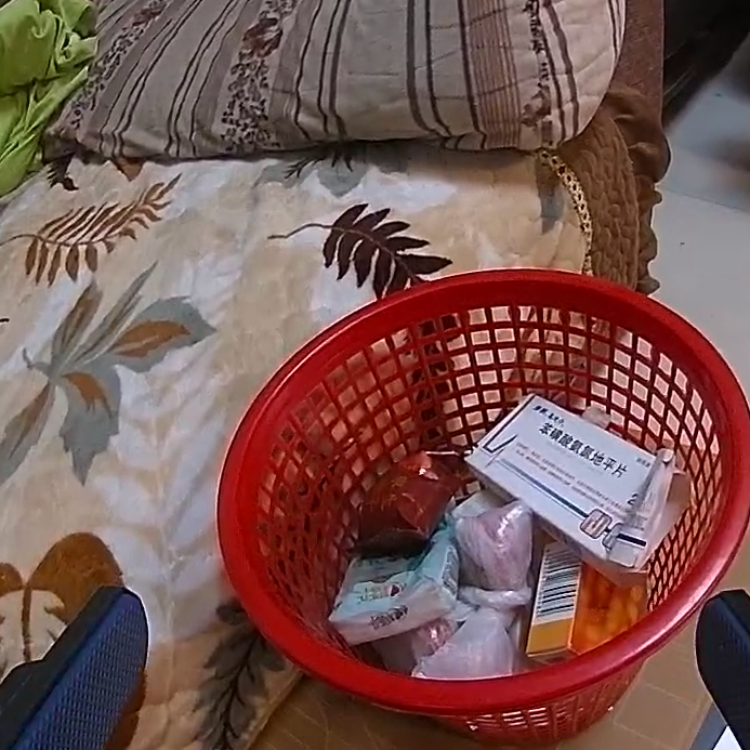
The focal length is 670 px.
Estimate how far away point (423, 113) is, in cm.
40.8
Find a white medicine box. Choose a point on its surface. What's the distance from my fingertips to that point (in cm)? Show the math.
Where the fingertips would meet: at (428, 584), depth ~ 12.9 cm
White medicine box: at (570, 482), depth ~ 29.5 cm
Ahead = object depth - fingertip depth = 29.5 - 12.9 = 16.6 cm
Right of the fingertips ~ 6.6 cm
Down from the fingertips ~ 0.0 cm
Total distance = sqrt(ahead**2 + right**2 + down**2) = sqrt(16.6**2 + 6.6**2 + 0.0**2) = 17.9 cm
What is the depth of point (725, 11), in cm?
136.8
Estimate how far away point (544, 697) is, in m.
0.18
